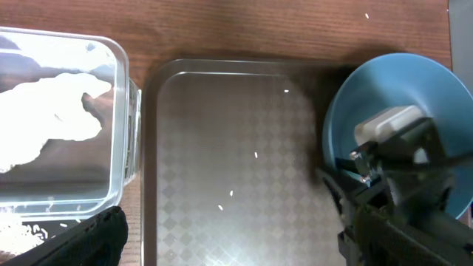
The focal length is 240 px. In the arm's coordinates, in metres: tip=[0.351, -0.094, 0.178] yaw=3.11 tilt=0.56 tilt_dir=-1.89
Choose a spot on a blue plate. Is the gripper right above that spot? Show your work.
Blue plate: at (400, 80)
Where the gripper would land: (209, 174)
Gap right in the image ≈ 0.234 m
Gap up in the image ≈ 0.119 m
Image right, in the arm's axes = (cos(yaw), sin(yaw)) = (cos(3.11), sin(3.11)) = (-1.000, 0.032)
Image up, in the arm's axes = (-sin(yaw), cos(yaw)) = (-0.032, -1.000)
Move = gap right × image right + gap up × image up = 0.234 × (-1.000, 0.032) + 0.119 × (-0.032, -1.000) = (-0.238, -0.112) m
Target = tip + move = (0.351, -0.094) + (-0.238, -0.112) = (0.113, -0.206) m
Distance to move = √((-0.238)² + (-0.112)²) = 0.263 m
Lined up (within 0.02 m)? 0.263 ≥ 0.02, so no
